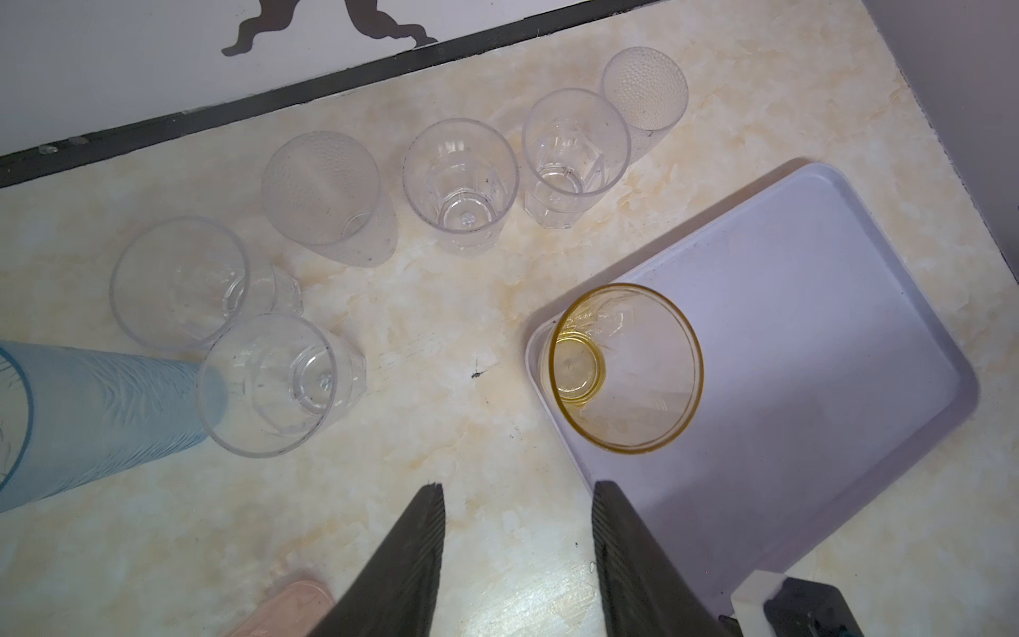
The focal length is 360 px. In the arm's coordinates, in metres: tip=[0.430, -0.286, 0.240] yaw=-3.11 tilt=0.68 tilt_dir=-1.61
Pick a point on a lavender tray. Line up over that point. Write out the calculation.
Lavender tray: pixel (837, 308)
Going straight down, the gripper lands at: (498, 422)
Error right in the image ≈ 0.337 m
Error up in the image ≈ 0.098 m
Image right, in the arm's axes = (cos(yaw), sin(yaw)) = (cos(-3.11), sin(-3.11)) = (-1.000, -0.032)
Image up, in the arm's axes = (-sin(yaw), cos(yaw)) = (0.032, -1.000)
Move = error right * image right + error up * image up = 0.337 * (-1.000, -0.032) + 0.098 * (0.032, -1.000) = (-0.334, -0.109) m
Target = tip + move = (0.430, -0.286) + (-0.334, -0.109) = (0.096, -0.395) m
Distance to move = sqrt((-0.334)^2 + (-0.109)^2) = 0.351 m
Lined up to begin with (within 0.02 m)? 0.351 >= 0.02, so no
